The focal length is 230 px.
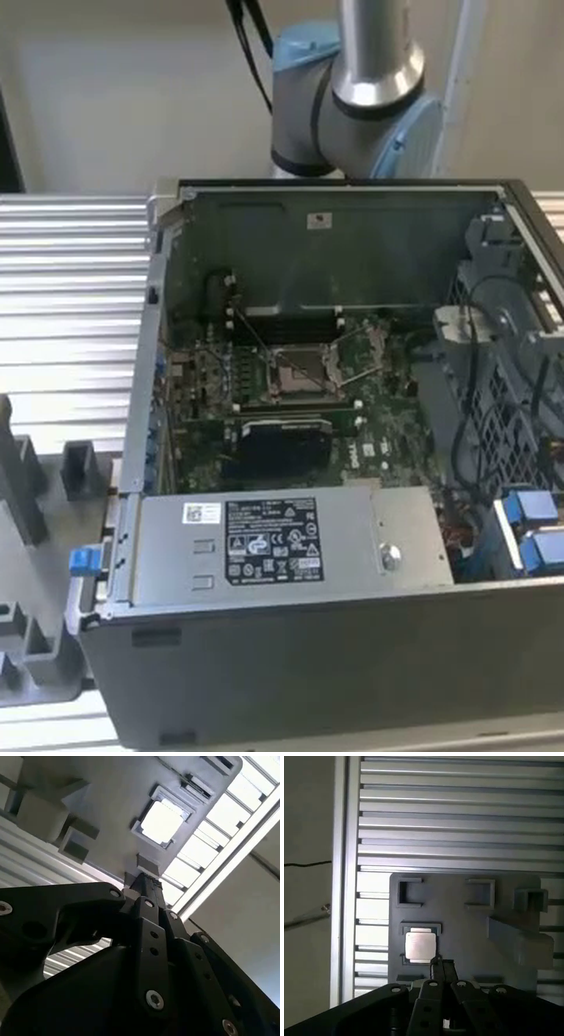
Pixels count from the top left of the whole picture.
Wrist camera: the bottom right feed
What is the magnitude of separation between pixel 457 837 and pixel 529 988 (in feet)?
0.800

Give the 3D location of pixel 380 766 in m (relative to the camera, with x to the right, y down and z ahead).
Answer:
(-0.063, -0.188, 0.335)

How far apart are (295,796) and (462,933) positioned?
1237 millimetres

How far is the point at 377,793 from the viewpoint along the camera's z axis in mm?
336

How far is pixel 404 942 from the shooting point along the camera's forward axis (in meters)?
0.331

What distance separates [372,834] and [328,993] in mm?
1135

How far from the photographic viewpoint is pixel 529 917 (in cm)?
33.0

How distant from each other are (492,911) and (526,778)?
0.198m

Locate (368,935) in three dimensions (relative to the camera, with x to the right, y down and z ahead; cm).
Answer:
(-8.3, 5.9, 34.1)

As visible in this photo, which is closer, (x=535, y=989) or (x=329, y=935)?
(x=535, y=989)

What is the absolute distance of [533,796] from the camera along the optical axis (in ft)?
1.086

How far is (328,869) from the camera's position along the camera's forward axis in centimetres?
117.7

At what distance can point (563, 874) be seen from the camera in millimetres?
333

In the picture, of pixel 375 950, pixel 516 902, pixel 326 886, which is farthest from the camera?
pixel 326 886

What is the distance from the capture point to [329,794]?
117.0cm

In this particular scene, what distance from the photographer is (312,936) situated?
1186 millimetres

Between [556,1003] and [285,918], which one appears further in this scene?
[285,918]
